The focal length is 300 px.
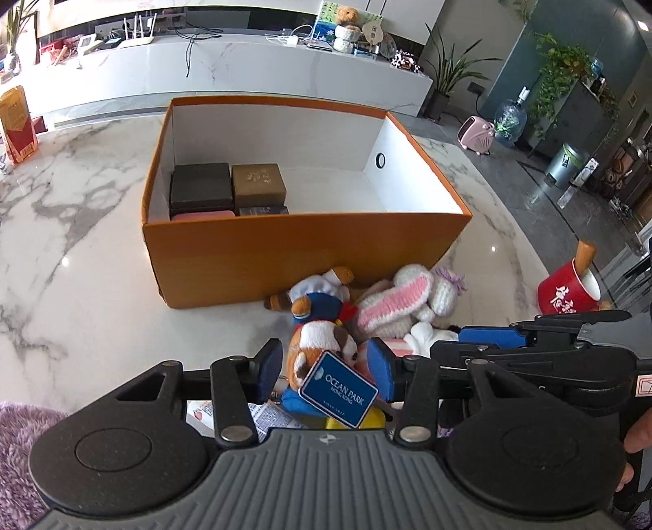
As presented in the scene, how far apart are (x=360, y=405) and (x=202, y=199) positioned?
26.2cm

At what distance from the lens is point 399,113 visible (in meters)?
1.80

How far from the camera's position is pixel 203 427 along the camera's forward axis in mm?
214

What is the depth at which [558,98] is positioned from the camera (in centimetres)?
175.7

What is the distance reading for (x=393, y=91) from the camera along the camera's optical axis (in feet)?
5.44

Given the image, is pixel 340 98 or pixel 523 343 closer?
pixel 523 343

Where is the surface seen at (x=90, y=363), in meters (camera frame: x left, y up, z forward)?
(0.221, -0.085, 0.211)

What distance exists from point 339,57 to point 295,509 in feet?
6.13

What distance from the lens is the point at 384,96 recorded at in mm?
1676

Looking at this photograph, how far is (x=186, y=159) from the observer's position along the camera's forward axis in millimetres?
359

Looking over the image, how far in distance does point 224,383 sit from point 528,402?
0.09 m

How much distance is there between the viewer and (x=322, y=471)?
0.05 metres

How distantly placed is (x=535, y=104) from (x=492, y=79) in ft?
1.67

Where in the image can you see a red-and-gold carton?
(16, 124)

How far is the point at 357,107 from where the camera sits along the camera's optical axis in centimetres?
37.3

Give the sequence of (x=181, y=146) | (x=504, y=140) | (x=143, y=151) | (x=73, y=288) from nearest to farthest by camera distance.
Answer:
1. (x=73, y=288)
2. (x=181, y=146)
3. (x=143, y=151)
4. (x=504, y=140)

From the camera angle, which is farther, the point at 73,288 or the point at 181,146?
the point at 181,146

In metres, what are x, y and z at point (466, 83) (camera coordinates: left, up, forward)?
(-1.135, 1.535, 1.928)

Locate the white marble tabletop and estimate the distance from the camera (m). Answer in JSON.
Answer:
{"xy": [73, 228], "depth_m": 0.283}
